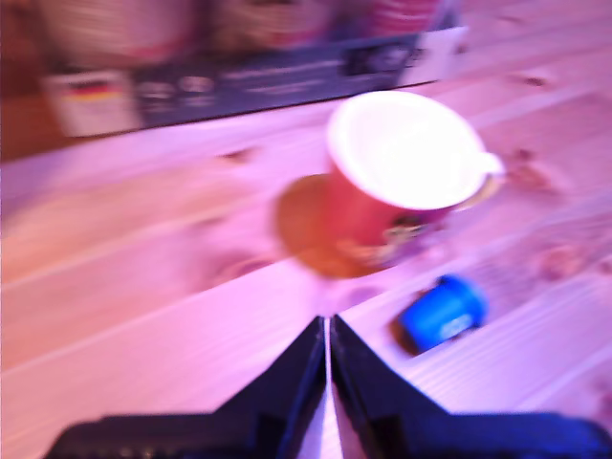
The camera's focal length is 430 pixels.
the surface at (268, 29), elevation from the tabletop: 3 in.
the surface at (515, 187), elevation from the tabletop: 0 in.
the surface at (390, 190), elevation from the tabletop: 3 in.
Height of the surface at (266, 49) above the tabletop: 2 in.
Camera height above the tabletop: 10 in.
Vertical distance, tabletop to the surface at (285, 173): 0 in.
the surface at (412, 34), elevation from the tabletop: 2 in.
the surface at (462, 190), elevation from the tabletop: 3 in.
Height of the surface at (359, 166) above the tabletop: 3 in.
